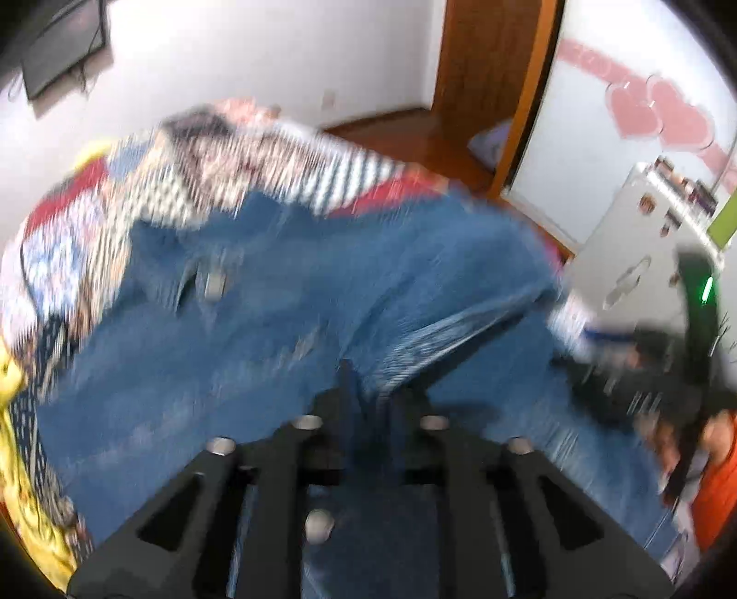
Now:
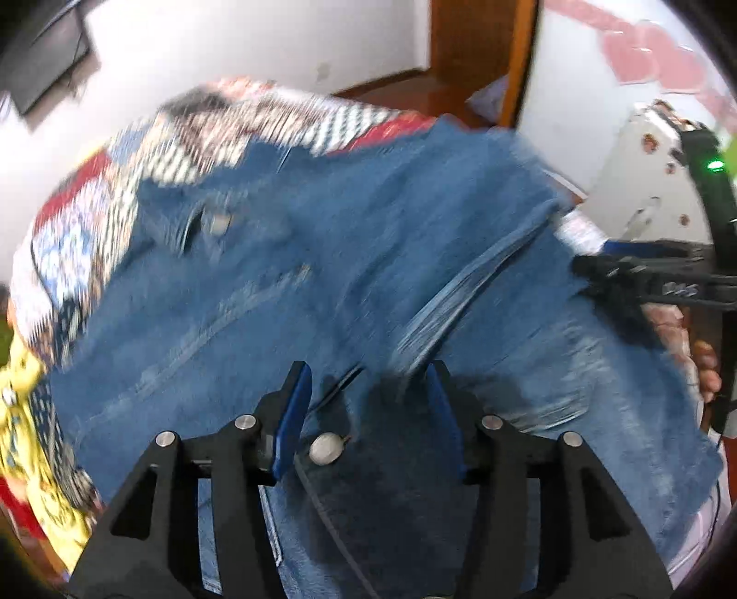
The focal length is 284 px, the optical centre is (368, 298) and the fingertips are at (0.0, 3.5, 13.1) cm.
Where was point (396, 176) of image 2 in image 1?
[400, 251]
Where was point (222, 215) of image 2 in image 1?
[217, 277]
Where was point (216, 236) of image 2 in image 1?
[210, 300]
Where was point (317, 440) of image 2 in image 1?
[310, 516]
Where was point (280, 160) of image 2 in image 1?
[280, 219]
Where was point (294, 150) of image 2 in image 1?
[295, 209]
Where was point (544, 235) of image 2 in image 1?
[531, 316]
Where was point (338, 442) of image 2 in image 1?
[330, 522]
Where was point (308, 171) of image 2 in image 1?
[309, 233]
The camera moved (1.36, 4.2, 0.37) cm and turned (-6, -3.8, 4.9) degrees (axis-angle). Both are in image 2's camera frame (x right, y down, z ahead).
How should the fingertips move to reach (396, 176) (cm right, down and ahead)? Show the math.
Match in image 1: (400, 251)
Lens distortion: too large to triangulate
Depth by eye ~ 20.2 cm
Right of the camera ~ 2.2 cm
Down from the camera ~ -9.3 cm
From the fingertips = (right, down, depth) - fingertips = (2.2, -9.3, 20.2) - (0.0, 3.5, 13.1) = (2.2, -12.8, 7.1) cm
Between the fingers? no
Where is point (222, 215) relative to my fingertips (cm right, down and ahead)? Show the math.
Match in image 1: (217, 277)
Lens distortion: too large to triangulate
Depth by eye ~ 22.0 cm
Right of the camera ~ -13.0 cm
Down from the camera ~ -7.3 cm
From the fingertips = (right, down, depth) - fingertips = (-13.0, -7.3, 22.0) - (0.0, 3.5, 13.1) = (-13.0, -10.8, 8.9) cm
Between the fingers? no
